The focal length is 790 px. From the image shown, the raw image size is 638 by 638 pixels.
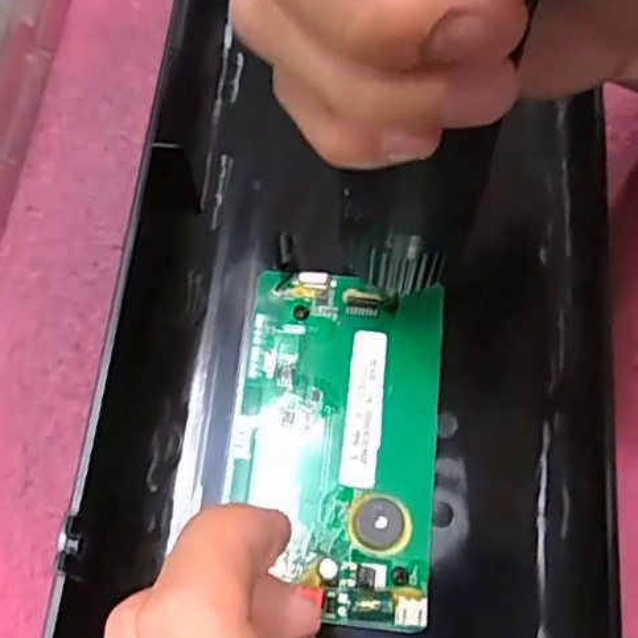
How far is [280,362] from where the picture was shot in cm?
25.1

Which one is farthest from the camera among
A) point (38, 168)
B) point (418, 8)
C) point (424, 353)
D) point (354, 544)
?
point (38, 168)

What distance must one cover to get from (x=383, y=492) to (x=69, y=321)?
4.74 inches

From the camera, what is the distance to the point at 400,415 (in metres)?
0.24

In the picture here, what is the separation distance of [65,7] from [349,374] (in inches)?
7.76

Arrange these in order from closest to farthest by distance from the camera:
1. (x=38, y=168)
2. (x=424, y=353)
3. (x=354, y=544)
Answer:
(x=354, y=544), (x=424, y=353), (x=38, y=168)

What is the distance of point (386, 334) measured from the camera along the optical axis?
0.25m

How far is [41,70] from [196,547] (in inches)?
9.28

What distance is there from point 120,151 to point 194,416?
10.9 centimetres

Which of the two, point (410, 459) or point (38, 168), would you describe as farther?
point (38, 168)

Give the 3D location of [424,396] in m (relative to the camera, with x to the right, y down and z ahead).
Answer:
(0.032, 0.024, 0.246)

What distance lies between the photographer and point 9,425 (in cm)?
25.2

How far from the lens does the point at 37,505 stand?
24.1 cm

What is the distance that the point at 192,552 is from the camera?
13.4 cm

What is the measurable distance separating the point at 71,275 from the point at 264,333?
0.244 ft

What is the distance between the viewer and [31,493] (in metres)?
0.24

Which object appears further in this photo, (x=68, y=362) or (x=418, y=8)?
(x=68, y=362)

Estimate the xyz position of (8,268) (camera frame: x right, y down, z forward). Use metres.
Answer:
(-0.109, -0.018, 0.275)

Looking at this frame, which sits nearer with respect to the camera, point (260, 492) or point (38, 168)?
point (260, 492)

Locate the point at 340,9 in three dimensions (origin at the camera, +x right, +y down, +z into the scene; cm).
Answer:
(0.3, -4.6, 12.2)

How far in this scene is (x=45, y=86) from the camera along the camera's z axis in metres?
0.31

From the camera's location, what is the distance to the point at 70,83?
30.7 centimetres
